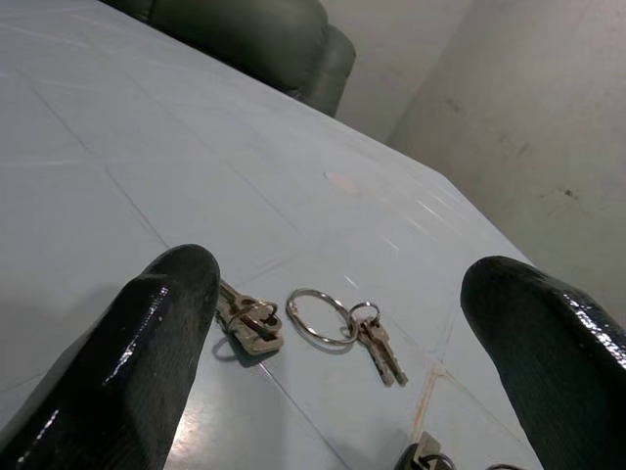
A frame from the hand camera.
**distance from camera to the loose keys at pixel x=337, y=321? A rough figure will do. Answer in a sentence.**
The depth is 221 mm.

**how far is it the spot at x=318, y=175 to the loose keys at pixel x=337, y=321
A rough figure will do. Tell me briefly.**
About 244 mm apart.

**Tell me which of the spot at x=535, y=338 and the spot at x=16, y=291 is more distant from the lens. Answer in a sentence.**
It's the spot at x=16, y=291.

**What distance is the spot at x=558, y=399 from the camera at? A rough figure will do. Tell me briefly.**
Around 69 mm.

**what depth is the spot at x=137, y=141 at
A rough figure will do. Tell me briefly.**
Looks like 285 mm.

